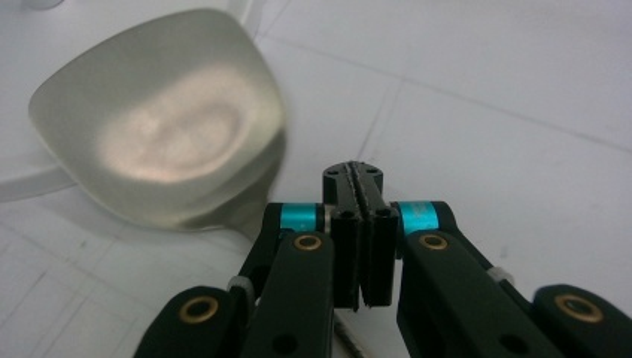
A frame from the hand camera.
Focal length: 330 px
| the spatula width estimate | 8.7cm |
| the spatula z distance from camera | 13.0cm |
